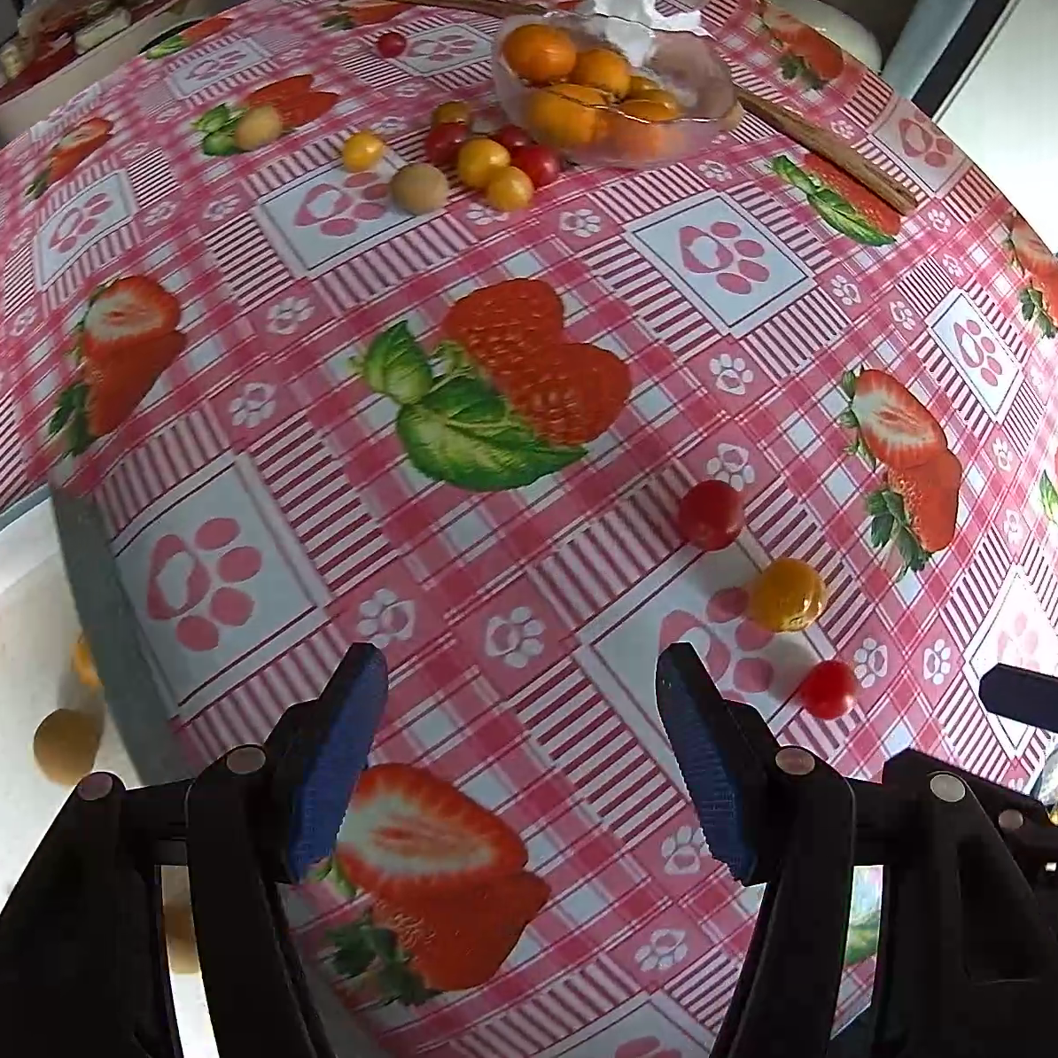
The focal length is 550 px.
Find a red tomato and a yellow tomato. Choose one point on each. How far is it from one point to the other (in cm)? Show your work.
Red tomato: at (710, 511), depth ≈ 16.8 cm
Yellow tomato: at (789, 592), depth ≈ 15.9 cm
Offset across the image ≈ 3.6 cm
Depth offset = 16.8 - 15.9 = 0.9 cm
Total distance = √(offset across the image² + depth offset²) = √(3.6² + 0.9²) = 3.7 cm
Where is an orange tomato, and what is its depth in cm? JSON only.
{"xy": [538, 51], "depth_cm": 19.6}
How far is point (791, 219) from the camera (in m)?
0.234
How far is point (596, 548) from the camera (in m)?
0.178
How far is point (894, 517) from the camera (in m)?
0.191
